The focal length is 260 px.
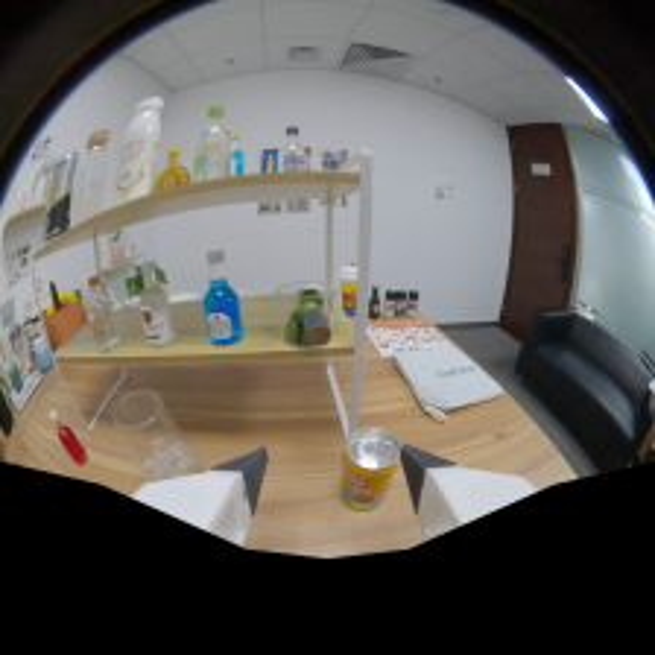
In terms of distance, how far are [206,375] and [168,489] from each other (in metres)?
0.452

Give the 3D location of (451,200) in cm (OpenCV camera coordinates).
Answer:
(116.1, -121.0, 196.4)

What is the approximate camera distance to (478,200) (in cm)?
198.6

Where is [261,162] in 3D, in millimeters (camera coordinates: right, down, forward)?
(-511, -1296, 1622)

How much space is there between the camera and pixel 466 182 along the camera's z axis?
1.900 metres

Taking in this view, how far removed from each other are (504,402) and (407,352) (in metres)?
0.236

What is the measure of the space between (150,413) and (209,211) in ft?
6.440

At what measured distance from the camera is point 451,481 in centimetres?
7.6

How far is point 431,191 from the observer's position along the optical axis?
191.3cm

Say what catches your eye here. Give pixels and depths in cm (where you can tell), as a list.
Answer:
- black sofa (592, 384)
- white post (361, 293): 23.8 cm
- blue bottle (220, 311): 24.2 cm
- yellow-orange drink can (369, 469): 19.8 cm
- wooden table (279, 402): 41.4 cm
- clear glass (147, 425)

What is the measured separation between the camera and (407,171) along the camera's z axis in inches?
71.47

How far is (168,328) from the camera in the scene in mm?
251

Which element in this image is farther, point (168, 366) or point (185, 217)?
point (185, 217)

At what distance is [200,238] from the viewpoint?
70.49 inches

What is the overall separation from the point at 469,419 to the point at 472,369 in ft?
0.468

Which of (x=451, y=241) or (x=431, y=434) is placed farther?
(x=451, y=241)

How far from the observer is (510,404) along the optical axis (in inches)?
14.88
